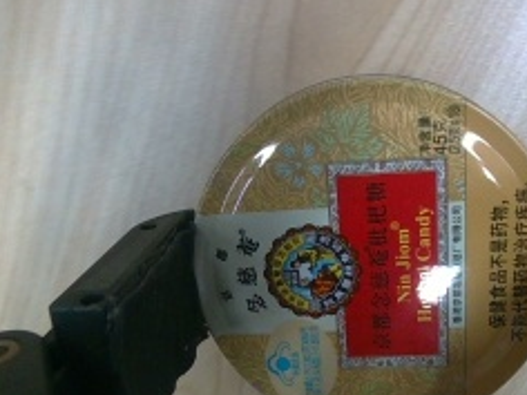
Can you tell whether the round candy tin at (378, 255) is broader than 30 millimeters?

Yes

